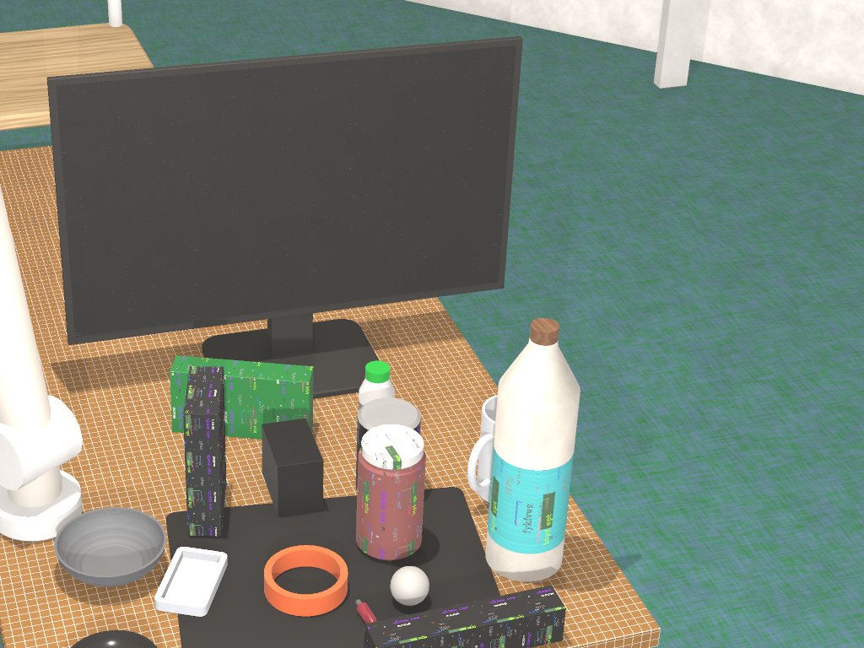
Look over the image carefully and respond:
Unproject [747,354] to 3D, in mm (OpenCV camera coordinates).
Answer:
(643, 63, 3529)

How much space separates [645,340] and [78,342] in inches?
64.82

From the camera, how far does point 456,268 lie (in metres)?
2.29

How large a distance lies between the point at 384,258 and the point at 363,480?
1.389ft

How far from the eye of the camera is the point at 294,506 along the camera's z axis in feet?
6.62

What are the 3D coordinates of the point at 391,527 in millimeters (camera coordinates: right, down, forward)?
(-45, 227, 1927)

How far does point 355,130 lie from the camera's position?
213.7 centimetres

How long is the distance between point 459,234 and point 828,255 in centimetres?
185.1

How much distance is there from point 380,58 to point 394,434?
478 mm

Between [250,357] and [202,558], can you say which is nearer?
[202,558]

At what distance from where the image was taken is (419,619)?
180.6 cm

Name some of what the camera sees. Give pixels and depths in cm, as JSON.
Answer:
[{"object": "monitor", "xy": [283, 195], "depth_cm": 215.2}, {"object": "box", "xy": [249, 393], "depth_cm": 211.3}]

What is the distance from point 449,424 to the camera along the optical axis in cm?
219.4

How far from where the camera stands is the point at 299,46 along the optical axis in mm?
4794

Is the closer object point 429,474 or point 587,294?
point 429,474

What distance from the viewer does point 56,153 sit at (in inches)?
79.84

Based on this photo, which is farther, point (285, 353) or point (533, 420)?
point (285, 353)

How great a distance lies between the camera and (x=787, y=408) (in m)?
3.37
